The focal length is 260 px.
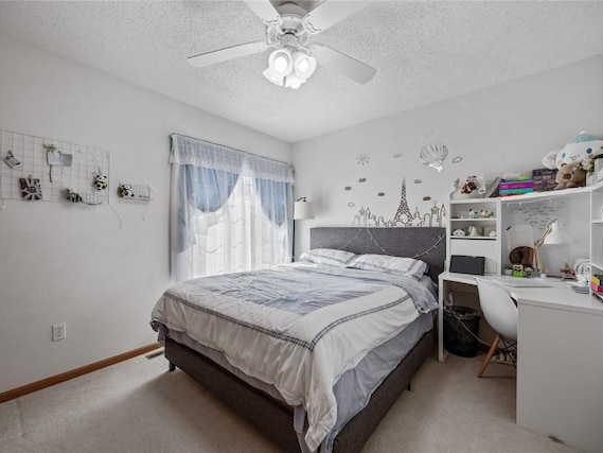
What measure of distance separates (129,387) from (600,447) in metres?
2.91

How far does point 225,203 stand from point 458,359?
117 inches

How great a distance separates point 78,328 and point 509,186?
3.95 meters

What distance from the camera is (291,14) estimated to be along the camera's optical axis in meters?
1.49

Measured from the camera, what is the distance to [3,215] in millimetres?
1787

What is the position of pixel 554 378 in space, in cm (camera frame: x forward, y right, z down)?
(158, 142, 85)

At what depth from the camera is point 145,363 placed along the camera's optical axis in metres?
2.33

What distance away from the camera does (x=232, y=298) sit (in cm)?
175

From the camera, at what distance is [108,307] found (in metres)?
2.30

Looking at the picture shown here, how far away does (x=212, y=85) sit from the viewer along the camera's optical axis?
254 centimetres

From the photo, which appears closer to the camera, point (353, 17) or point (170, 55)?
point (353, 17)

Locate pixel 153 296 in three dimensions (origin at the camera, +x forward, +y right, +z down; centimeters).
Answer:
(263, -153, 72)

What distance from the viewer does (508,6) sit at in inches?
67.6

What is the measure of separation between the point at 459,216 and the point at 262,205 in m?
2.41

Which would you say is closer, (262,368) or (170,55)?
(262,368)

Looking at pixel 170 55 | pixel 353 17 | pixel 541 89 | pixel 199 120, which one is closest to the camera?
pixel 353 17

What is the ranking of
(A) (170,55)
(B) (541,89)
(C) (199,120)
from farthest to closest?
(C) (199,120), (B) (541,89), (A) (170,55)

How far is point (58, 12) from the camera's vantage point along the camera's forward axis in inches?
64.8

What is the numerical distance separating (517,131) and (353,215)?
6.13ft

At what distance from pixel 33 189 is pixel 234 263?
2058mm

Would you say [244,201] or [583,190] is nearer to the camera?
[583,190]

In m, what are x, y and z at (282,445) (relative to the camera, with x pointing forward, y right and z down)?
(1.31, -0.10, 1.09)

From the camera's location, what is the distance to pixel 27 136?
1892 millimetres
